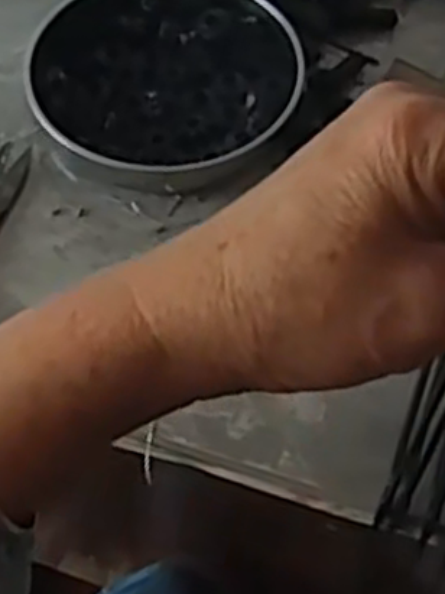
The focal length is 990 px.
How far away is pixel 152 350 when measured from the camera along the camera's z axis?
245mm

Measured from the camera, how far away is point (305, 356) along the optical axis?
0.241 meters

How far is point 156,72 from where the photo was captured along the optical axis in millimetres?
525

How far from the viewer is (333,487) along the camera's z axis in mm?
422

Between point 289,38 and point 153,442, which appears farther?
point 289,38

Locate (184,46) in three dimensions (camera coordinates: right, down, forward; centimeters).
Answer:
(-2.1, -13.6, 53.0)

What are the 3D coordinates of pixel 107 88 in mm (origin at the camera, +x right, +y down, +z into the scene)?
(-61, -111, 521)

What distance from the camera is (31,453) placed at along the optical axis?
24.9 cm

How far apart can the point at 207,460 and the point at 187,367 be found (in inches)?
7.19

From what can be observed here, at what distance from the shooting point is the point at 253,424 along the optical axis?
1.404 ft

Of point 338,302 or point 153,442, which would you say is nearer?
point 338,302

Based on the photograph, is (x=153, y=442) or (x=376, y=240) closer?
(x=376, y=240)

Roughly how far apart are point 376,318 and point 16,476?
9.8 centimetres

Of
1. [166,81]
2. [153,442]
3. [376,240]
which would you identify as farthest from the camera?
[166,81]

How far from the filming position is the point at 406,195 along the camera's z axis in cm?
23.3

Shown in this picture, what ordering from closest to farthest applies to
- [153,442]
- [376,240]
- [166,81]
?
[376,240] → [153,442] → [166,81]

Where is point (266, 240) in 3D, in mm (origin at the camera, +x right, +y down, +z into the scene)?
(10, -14, 240)

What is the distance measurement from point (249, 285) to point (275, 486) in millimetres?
205

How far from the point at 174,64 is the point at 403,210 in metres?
0.318

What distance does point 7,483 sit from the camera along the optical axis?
9.97 inches

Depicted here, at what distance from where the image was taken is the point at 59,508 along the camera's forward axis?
3.714 ft

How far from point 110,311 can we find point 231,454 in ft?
0.613

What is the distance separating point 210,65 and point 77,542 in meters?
0.748
